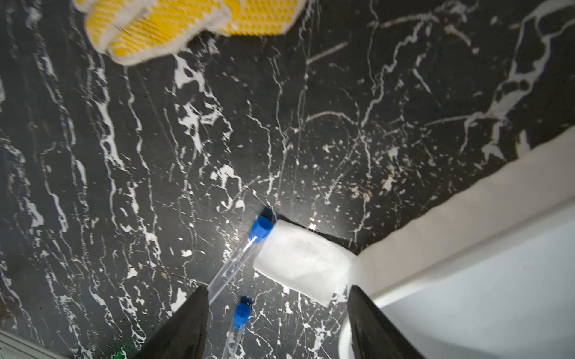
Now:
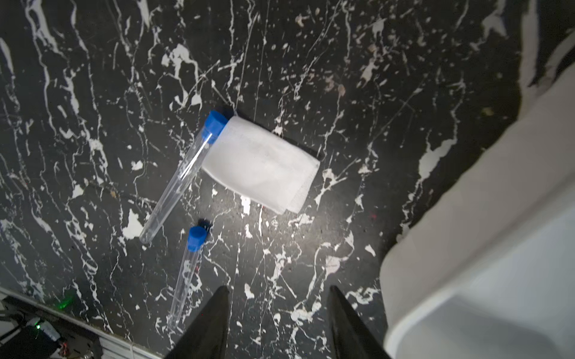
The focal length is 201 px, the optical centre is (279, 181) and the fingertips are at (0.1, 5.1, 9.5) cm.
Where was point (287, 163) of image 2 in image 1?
[327, 257]
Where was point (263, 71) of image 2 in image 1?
[297, 183]
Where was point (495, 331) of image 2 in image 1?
out of view
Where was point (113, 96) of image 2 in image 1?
[168, 201]
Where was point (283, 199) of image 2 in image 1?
[325, 288]
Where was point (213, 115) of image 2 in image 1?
[259, 221]
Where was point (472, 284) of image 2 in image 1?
out of view
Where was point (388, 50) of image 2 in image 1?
[403, 169]
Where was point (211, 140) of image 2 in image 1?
[256, 239]
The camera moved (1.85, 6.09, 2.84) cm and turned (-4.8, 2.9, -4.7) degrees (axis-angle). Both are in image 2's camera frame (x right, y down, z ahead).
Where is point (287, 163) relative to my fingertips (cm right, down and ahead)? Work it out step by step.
In image 1: (327, 257)
Lens distortion: small, but non-square pixels can throw off triangulation
Estimated depth ≈ 15.5 cm
Right of the camera = (x - centre x) * depth / focal length = (287 - 279) * 15.5 / 201 = 0.6 cm
Down from the camera = (y - centre y) * depth / focal length = (163 - 181) * 15.5 / 201 = -1.4 cm
From the fingertips = (right, down, depth) - fingertips = (0.6, -1.4, 15.5) - (0.1, 5.1, 9.5) = (0.5, -6.5, 6.0) cm
Would the fingertips close on that exact spot? no
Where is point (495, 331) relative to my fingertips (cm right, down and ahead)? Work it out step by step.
In image 1: out of view, so can't triangulate
Estimated depth ≈ 14.9 cm
Right of the camera ≈ 16.1 cm
Down from the camera ≈ 10.4 cm
From the fingertips = (right, down, depth) - fingertips = (16.1, 10.4, 14.9) - (0.1, 5.1, 9.5) = (16.0, 5.3, 5.4) cm
Would the fingertips close on that exact spot? no
